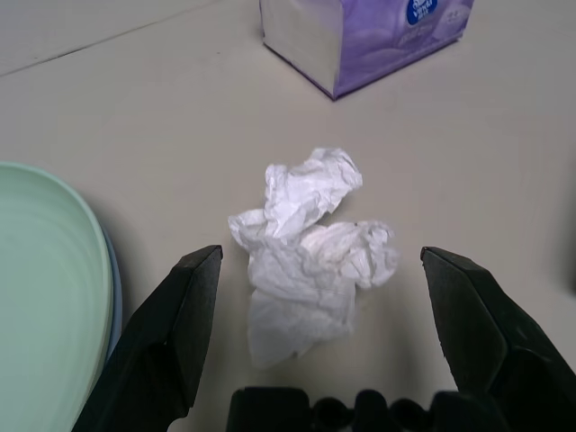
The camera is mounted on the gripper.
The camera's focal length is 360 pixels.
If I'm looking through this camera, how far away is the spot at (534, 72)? 23.8 centimetres
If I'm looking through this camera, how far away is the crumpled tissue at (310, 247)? 13.7 centimetres
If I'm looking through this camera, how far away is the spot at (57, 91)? 26.9 centimetres
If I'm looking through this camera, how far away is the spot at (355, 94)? 23.9 centimetres
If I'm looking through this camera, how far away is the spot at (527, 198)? 18.2 centimetres
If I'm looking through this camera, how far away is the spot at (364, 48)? 20.9 centimetres
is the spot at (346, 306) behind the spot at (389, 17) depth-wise no
